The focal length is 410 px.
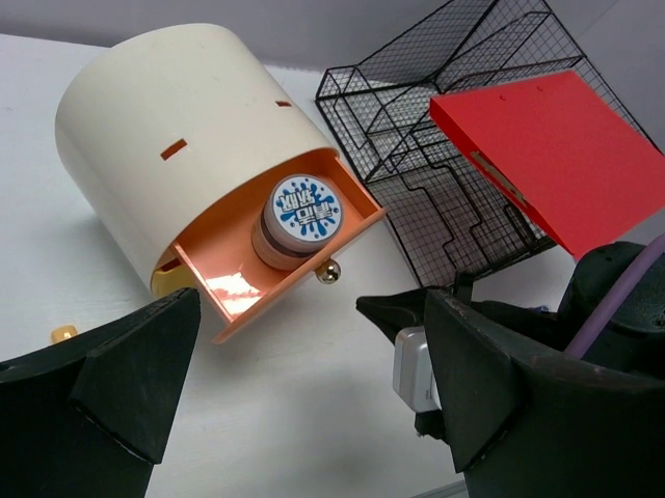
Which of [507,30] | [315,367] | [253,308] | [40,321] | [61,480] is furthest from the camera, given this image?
[507,30]

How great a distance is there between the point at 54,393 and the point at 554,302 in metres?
0.813

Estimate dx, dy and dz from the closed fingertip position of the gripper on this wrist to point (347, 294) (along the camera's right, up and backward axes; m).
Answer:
(0.039, -0.043, -0.448)

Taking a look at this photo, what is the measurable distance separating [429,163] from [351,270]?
0.270 m

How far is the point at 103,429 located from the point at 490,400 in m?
0.085

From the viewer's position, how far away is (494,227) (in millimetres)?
749

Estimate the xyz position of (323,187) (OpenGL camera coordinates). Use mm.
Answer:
(-1, 56, -348)

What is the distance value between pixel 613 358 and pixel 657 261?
56 millimetres

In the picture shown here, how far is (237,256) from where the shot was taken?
37.0cm

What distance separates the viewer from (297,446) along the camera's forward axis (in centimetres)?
49.5

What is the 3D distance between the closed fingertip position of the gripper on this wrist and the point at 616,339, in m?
0.172

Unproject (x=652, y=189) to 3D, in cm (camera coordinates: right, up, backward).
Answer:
(41.5, 8.1, -51.2)

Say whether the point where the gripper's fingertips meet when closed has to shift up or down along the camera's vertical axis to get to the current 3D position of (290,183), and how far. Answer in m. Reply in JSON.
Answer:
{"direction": "up", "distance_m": 0.074}

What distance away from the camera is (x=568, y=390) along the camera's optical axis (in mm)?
60

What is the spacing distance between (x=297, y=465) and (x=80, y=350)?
46.4 cm

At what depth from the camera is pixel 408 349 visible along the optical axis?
22.5cm

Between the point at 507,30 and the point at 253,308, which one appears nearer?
the point at 253,308

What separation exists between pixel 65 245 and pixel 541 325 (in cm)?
51.3

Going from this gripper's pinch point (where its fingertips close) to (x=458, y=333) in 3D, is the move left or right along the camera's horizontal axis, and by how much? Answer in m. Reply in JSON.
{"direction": "right", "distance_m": 0.042}

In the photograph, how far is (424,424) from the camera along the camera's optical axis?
22.6cm

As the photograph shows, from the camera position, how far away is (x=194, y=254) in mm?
354

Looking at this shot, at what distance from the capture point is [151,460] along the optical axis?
11.1cm

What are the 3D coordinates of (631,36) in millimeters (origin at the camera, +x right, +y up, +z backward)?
(559, 395, -737)

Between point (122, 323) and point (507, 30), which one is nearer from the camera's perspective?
point (122, 323)

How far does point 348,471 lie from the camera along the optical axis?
1.655 ft

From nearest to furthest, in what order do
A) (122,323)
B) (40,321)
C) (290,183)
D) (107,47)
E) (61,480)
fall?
(61,480) < (122,323) < (290,183) < (40,321) < (107,47)

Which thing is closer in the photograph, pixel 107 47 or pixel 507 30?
pixel 107 47
